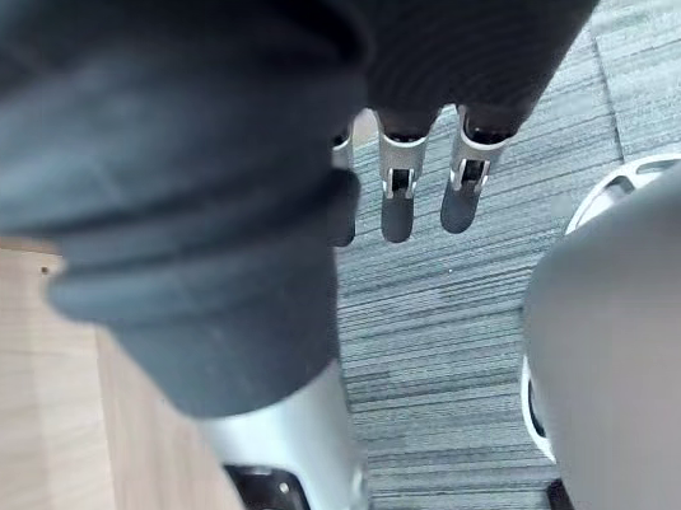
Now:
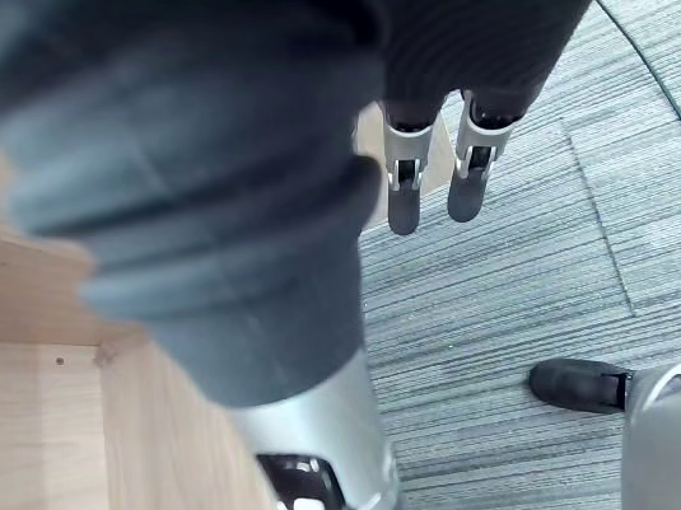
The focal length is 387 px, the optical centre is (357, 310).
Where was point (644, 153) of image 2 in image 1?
[673, 65]
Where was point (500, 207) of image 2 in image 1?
hidden
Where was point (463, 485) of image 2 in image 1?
[453, 403]
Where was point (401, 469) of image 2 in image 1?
[392, 390]
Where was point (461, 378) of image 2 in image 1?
[458, 302]
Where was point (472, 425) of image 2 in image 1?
[466, 348]
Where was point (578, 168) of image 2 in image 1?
[602, 79]
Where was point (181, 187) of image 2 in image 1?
on the gripper
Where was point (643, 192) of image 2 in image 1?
[666, 110]
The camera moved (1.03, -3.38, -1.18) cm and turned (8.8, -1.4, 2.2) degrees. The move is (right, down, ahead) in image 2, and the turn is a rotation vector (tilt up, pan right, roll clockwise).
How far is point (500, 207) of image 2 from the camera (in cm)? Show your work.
Match in image 1: hidden, so can't triangulate
Depth by eye ≈ 60.4 cm
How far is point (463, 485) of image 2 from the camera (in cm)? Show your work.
Match in image 1: (453, 403)
Lens distortion: small
Corrected for the turn = (453, 403) rotated by (-8.8, 1.4, -2.2) degrees = (473, 465)
Parallax in y = 465 - 485 = -20 px
Pixels from centre = 465 - 310 = 155 px
Depth = (focal length * move down - pixels from centre * move ahead) / parallax = (387 * (-3.38) - 155 * (-1.18)) / (-20) = (-1308.06 - (-182.9)) / (-20) = -1125.16 / (-20) = 56.3 cm
